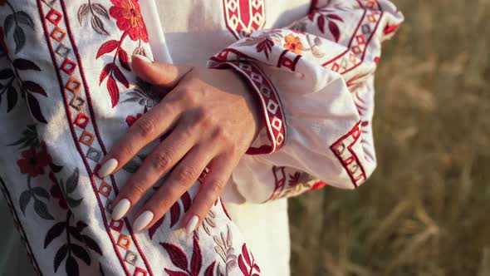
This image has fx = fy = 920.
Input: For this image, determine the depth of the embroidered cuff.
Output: 874 millimetres
